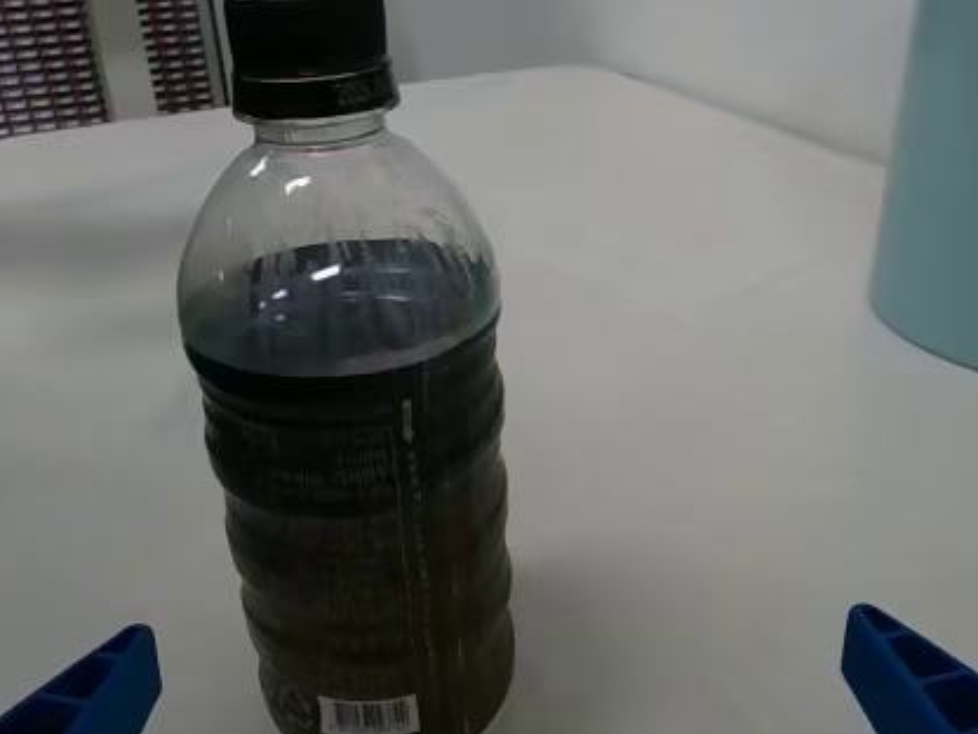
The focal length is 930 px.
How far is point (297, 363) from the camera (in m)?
0.170
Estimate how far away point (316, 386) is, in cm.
17.1
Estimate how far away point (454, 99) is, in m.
0.867
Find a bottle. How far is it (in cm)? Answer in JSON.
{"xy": [339, 323], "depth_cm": 17.1}
